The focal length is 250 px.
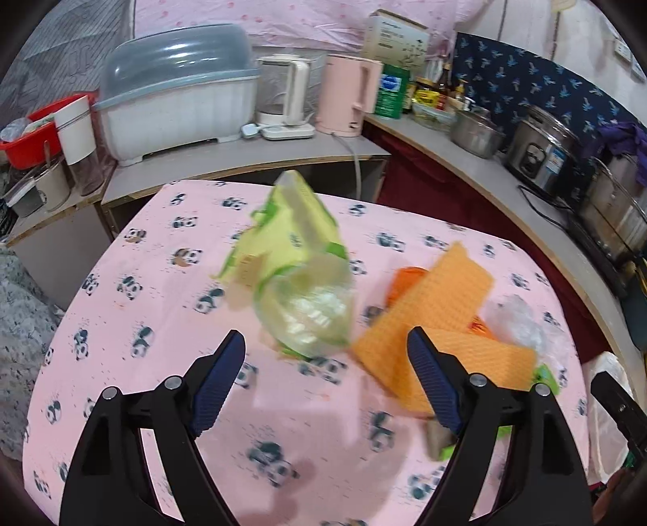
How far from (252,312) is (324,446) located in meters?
0.130

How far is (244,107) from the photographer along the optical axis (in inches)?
18.60

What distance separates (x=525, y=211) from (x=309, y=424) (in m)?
0.582

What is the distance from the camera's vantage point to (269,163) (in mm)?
473

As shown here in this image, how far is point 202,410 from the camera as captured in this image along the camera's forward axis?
6.4 cm

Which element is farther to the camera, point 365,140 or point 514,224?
point 365,140

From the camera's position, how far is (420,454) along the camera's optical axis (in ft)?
0.463

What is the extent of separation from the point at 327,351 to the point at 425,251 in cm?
19.0

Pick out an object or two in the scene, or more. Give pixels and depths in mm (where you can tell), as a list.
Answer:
- pink kettle [352, 93]: 549 mm
- worktop [154, 308]: 199 mm
- clear plastic wrap [522, 320]
- counter [227, 158]: 465 mm
- yellow-green bag [297, 275]: 165 mm
- grey lid [180, 59]

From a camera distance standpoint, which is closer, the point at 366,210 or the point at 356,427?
the point at 356,427

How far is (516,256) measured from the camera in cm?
33.0

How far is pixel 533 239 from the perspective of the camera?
358 mm

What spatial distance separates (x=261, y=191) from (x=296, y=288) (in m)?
0.236

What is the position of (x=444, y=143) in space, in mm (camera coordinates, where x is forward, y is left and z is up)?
(613, -355, 351)

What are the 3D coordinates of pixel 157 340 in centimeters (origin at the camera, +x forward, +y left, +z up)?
(17.8, 15.0, -7.0)

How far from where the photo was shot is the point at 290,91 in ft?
1.577

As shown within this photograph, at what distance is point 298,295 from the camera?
0.170 m

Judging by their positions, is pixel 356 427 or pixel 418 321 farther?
pixel 418 321
